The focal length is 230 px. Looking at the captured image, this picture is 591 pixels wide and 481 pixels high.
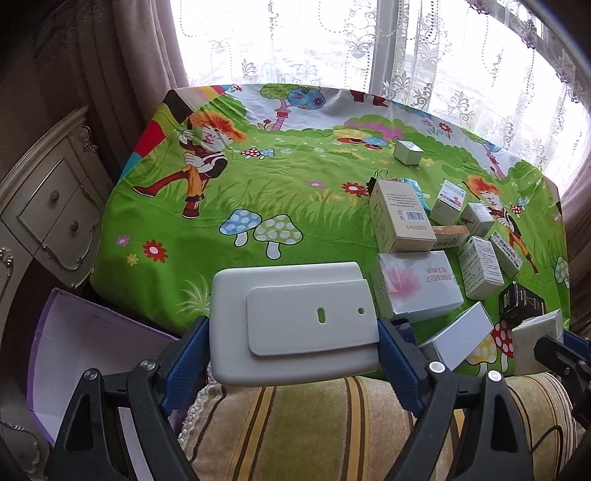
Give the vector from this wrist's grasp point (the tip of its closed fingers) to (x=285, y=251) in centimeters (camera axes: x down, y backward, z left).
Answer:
(-3.9, -12.6, 0.6)

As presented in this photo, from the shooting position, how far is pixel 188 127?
344mm

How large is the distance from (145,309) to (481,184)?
65.4 centimetres

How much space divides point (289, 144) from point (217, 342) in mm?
402

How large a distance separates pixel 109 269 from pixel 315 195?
0.30 m

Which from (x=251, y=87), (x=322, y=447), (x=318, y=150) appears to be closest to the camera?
(x=322, y=447)

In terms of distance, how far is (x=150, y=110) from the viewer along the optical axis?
1.314ft

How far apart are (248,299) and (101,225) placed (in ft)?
0.94

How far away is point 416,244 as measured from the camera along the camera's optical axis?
210 mm

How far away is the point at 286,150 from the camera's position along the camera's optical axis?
39.1 cm

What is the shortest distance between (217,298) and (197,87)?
19.65 inches

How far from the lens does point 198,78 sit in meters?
0.51

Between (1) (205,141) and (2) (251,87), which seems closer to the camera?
(1) (205,141)

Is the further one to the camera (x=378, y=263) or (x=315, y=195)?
(x=315, y=195)

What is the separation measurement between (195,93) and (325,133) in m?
0.30

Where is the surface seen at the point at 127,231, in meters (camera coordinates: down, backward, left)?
(-0.031, -0.238, 0.211)

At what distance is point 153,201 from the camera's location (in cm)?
27.7

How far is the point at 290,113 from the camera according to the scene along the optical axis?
48.4 centimetres

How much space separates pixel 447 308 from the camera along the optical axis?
18.7 centimetres

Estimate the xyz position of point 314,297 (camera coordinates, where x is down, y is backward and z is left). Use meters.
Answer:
(0.020, -0.109, -0.011)

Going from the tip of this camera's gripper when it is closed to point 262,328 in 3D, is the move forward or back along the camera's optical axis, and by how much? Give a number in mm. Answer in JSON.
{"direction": "back", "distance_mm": 31}

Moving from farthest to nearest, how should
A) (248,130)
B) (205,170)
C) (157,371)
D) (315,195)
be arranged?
(248,130), (205,170), (315,195), (157,371)

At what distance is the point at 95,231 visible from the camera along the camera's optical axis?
48.7 cm

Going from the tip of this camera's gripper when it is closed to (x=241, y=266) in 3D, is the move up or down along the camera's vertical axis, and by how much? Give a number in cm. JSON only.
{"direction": "up", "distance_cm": 2.3}

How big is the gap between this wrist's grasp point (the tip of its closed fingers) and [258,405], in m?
0.07

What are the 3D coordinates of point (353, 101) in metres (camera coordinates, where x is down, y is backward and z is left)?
(-0.405, -0.483, -0.163)
